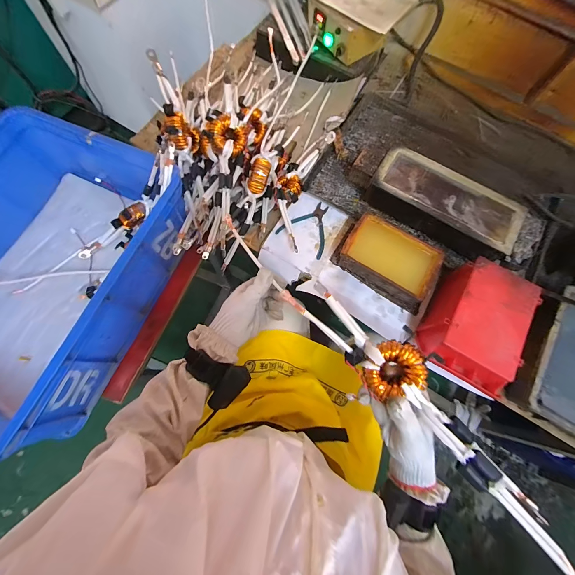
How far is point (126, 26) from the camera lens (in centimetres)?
101.3

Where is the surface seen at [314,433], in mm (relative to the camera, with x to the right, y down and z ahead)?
(47, 260, 487)

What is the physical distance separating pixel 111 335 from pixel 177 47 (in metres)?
1.243

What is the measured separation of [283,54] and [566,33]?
2.374ft

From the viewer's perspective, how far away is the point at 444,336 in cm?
50.7

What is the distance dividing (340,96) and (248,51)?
366mm

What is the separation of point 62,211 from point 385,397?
0.884 metres

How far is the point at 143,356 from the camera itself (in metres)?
0.649

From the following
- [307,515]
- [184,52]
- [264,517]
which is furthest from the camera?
[184,52]

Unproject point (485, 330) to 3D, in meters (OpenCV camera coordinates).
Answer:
(0.374, 0.081, 0.514)

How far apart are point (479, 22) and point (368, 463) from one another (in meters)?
1.143

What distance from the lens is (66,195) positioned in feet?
2.404

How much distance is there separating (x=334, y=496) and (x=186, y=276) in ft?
1.927

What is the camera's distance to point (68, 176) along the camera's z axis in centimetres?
73.8

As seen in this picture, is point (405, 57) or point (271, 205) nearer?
point (271, 205)

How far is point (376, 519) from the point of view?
10.23 inches

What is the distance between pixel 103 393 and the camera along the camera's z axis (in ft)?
2.013

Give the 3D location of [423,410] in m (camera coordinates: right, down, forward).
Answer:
(0.167, 0.152, 0.336)

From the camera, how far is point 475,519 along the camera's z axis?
1276 mm

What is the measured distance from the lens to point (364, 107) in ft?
2.607

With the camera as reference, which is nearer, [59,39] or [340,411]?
[340,411]

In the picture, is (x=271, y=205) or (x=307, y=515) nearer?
(x=307, y=515)

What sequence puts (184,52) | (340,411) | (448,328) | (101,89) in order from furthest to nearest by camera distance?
(101,89)
(184,52)
(340,411)
(448,328)
